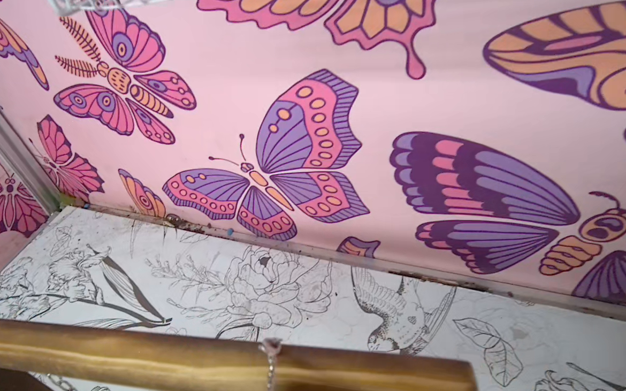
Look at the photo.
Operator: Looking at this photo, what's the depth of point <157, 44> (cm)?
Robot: ~37.5 centimeters.
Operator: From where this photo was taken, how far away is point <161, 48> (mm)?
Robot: ~377 millimeters.
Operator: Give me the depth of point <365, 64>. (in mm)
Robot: ~325 millimeters.
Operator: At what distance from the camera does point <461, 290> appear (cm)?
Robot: ~40.0 centimeters.
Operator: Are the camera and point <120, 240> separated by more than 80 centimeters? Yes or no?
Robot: No.
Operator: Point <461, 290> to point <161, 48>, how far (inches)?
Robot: ~15.7 inches.
